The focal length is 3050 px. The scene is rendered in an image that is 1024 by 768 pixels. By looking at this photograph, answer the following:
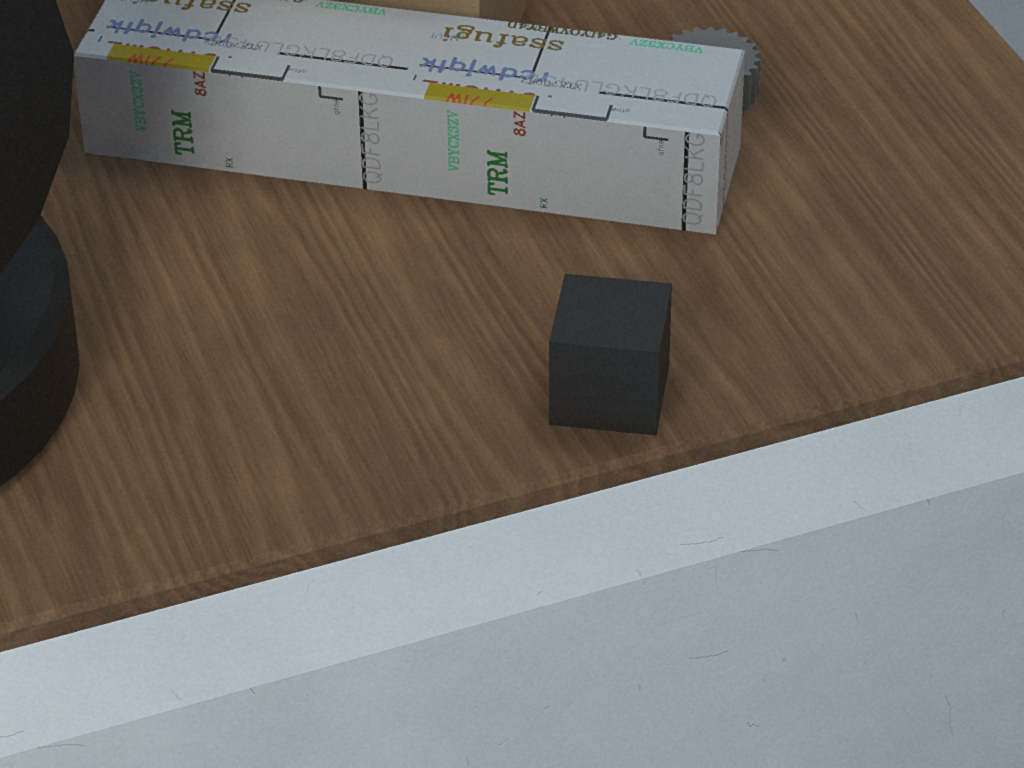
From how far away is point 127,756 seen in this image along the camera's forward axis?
17.06 inches

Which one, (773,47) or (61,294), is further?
(773,47)

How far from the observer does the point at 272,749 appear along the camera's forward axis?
0.44 meters

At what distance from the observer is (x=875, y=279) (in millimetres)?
871

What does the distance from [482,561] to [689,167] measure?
1.417ft

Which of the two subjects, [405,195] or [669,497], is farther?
[405,195]

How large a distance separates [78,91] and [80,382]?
109 millimetres

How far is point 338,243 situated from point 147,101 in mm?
73

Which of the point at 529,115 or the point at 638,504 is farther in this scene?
the point at 529,115

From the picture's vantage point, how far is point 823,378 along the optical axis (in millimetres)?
838

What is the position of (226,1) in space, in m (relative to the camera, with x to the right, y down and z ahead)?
(-0.086, -0.115, 0.915)

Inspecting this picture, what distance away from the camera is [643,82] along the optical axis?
2.893 feet

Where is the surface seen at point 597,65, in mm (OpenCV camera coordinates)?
(25, -93, 888)

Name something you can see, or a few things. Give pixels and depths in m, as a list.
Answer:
- box [418,105]: 0.880 m

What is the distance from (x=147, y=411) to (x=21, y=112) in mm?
101

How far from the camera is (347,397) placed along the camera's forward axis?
833mm

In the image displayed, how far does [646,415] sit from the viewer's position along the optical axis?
0.82 m

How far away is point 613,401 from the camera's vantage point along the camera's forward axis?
815mm
